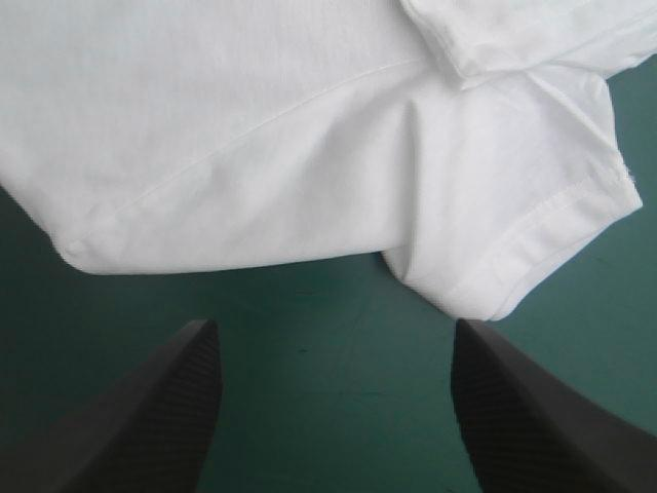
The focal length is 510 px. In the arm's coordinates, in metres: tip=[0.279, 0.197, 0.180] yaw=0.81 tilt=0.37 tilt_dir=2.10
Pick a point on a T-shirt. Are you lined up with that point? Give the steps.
T-shirt: pixel (203, 134)
Going straight down, the gripper lands at: (305, 294)
Offset right in the image ≈ -0.044 m
Offset up in the image ≈ 0.066 m
Image right, in the arm's axes = (cos(yaw), sin(yaw)) = (cos(0.81), sin(0.81)) = (0.689, 0.724)
Image up, in the arm's axes = (-sin(yaw), cos(yaw)) = (-0.724, 0.689)
Move = offset right × image right + offset up × image up = -0.044 × (0.689, 0.724) + 0.066 × (-0.724, 0.689) = (-0.078, 0.014) m
Goal = tip + move = (0.279, 0.197) + (-0.078, 0.014) = (0.201, 0.211) m
Distance to move = √((-0.078)² + 0.014²) = 0.079 m
Lined up (within 0.02 m)? 0.079 ≥ 0.02, so no
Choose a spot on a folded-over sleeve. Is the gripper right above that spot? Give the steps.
Folded-over sleeve: pixel (482, 40)
Going straight down, the gripper lands at: (305, 294)
Offset right in the image ≈ 0.070 m
Offset up in the image ≈ 0.107 m
Image right, in the arm's axes = (cos(yaw), sin(yaw)) = (cos(0.81), sin(0.81)) = (0.689, 0.724)
Image up, in the arm's axes = (-sin(yaw), cos(yaw)) = (-0.724, 0.689)
Move = offset right × image right + offset up × image up = 0.070 × (0.689, 0.724) + 0.107 × (-0.724, 0.689) = (-0.029, 0.124) m
Goal = tip + move = (0.279, 0.197) + (-0.029, 0.124) = (0.250, 0.321) m
Distance to move = √((-0.029)² + 0.124²) = 0.127 m
Lined up (within 0.02 m)? 0.127 ≥ 0.02, so no
